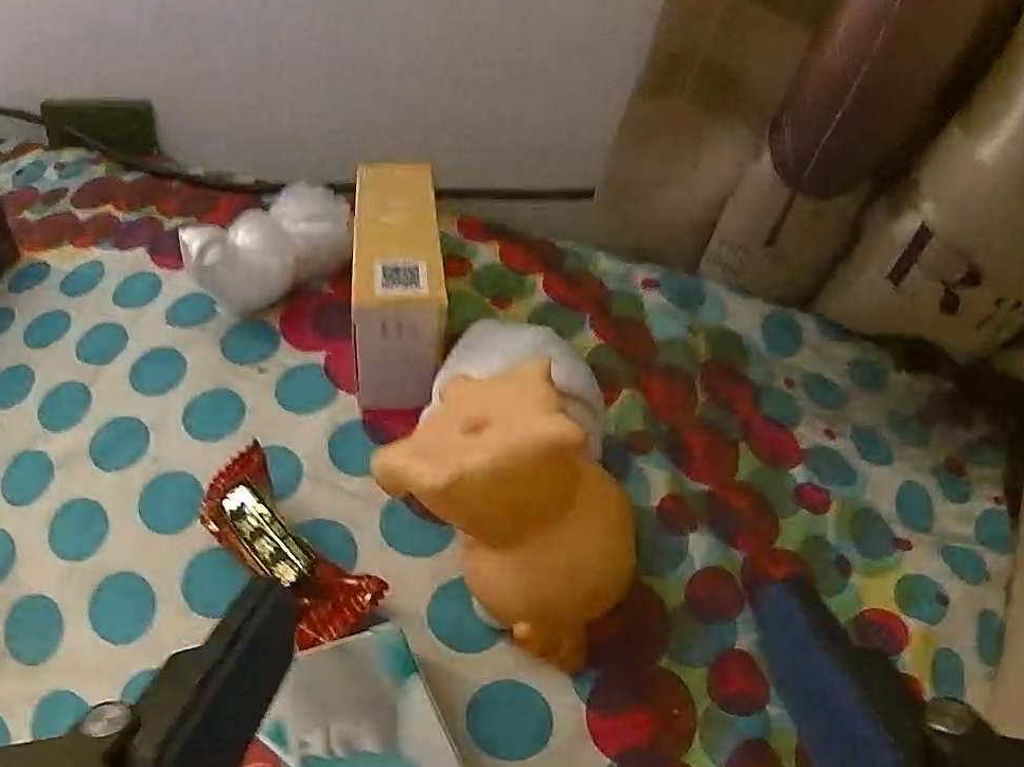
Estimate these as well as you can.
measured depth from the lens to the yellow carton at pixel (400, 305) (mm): 196
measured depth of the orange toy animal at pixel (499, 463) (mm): 143
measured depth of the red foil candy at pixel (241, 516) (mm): 175
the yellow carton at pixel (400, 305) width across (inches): 1.1
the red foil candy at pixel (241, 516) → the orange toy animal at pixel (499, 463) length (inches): 3.4
